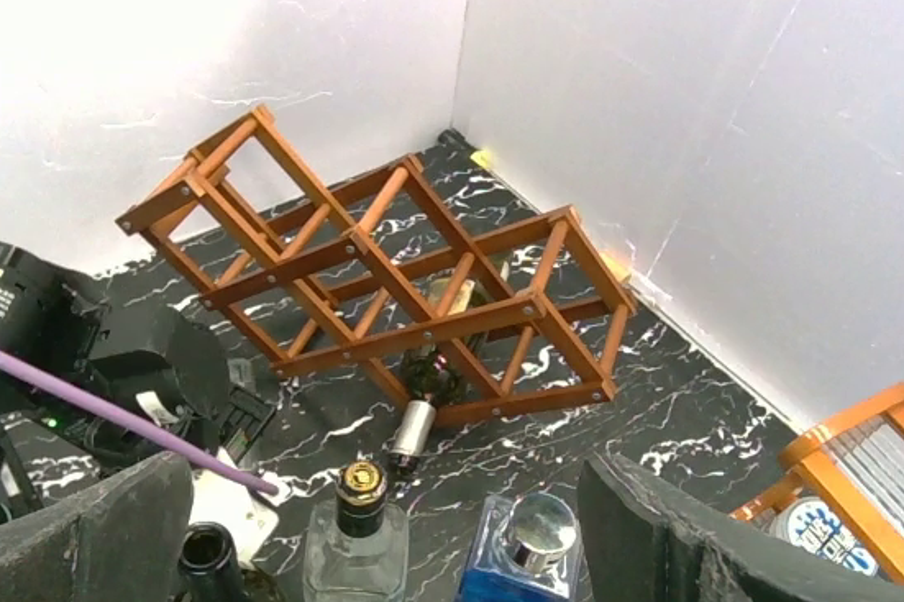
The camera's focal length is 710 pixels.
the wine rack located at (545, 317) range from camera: 0.523 m.
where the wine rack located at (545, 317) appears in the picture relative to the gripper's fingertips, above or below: Above.
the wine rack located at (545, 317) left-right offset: Right: 0.102 m.
